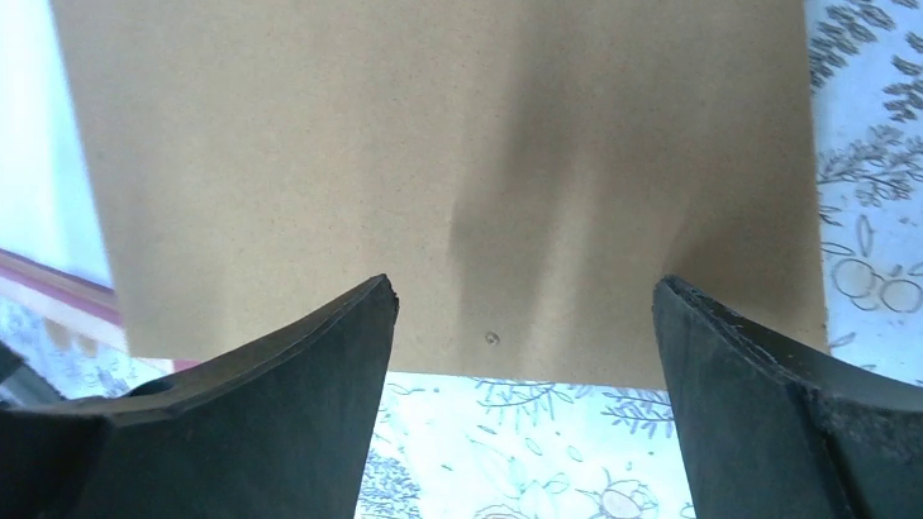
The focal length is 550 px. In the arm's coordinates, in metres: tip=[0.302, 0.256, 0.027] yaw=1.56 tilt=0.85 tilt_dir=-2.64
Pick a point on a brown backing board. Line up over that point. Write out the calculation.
Brown backing board: pixel (462, 101)
Spot straight below the gripper: (559, 270)
Offset right in the image ≈ -0.031 m
Offset up in the image ≈ 0.052 m
Image right, in the arm's axes = (cos(yaw), sin(yaw)) = (cos(1.56), sin(1.56)) = (0.011, 1.000)
Image up, in the arm's axes = (-sin(yaw), cos(yaw)) = (-1.000, 0.011)
Move = offset right * image right + offset up * image up = -0.031 * (0.011, 1.000) + 0.052 * (-1.000, 0.011) = (-0.052, -0.030) m
Goal = tip + move = (0.302, 0.256) + (-0.052, -0.030) = (0.250, 0.226) m
Length of the move = sqrt((-0.052)^2 + (-0.030)^2) = 0.060 m
Already lined up (within 0.02 m)? 0.060 >= 0.02, so no
